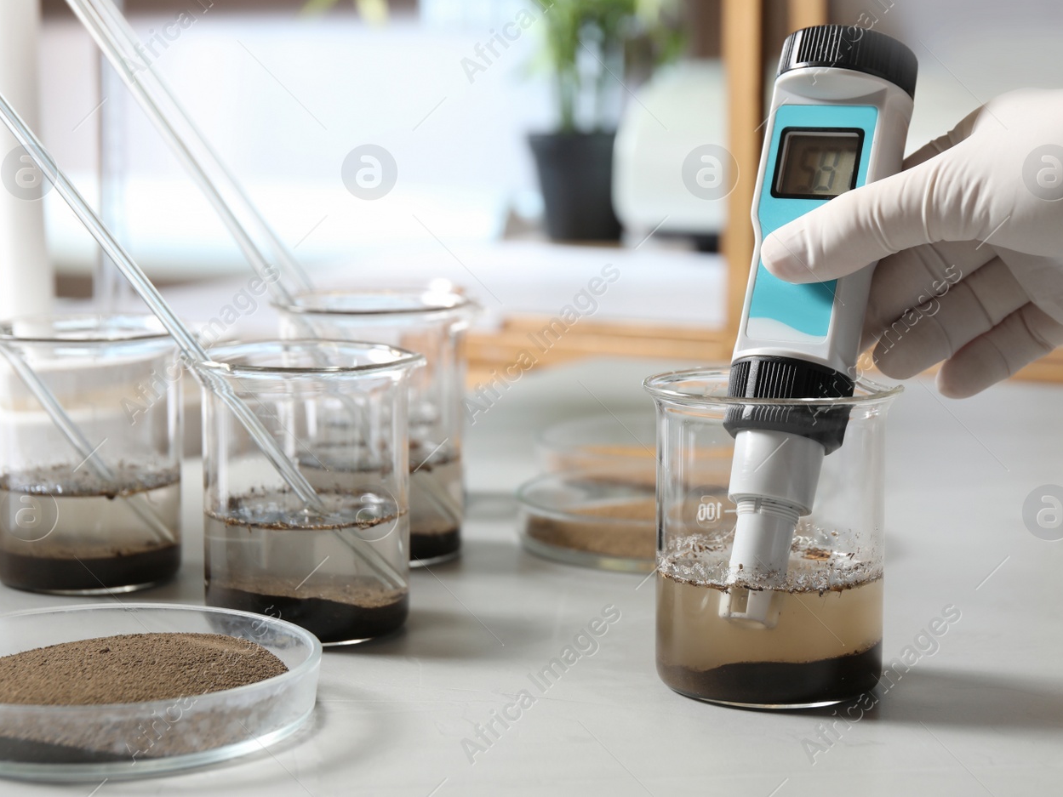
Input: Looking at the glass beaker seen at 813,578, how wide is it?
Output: approx. 0.053 m
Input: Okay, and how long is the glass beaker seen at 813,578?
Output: approx. 0.081 m
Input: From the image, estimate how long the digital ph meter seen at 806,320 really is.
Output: approx. 0.145 m
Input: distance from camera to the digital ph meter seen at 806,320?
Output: approx. 0.472 m
